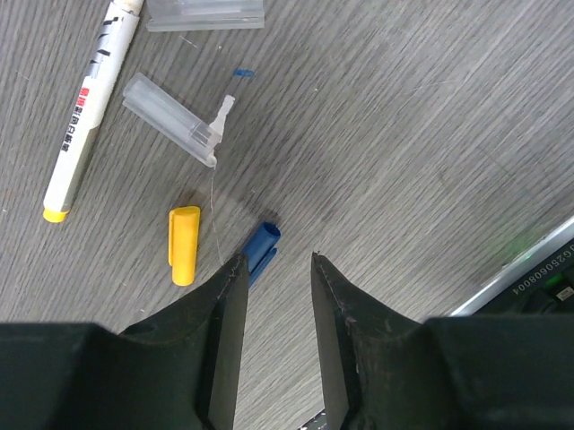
Sighting down the gripper, is the yellow cap at [184, 219] within 0.7 inches of that line? Format: JSON Answer: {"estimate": false}
Which of the white pen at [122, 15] or the small blue pen cap at [260, 251] is nearest the gripper's fingertips? Format: JSON Answer: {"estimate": "small blue pen cap"}
How far ahead, along the approach direction, is the yellow cap at [184, 219] from the gripper fingers (inches)? Format: JSON Answer: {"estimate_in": 0.7}
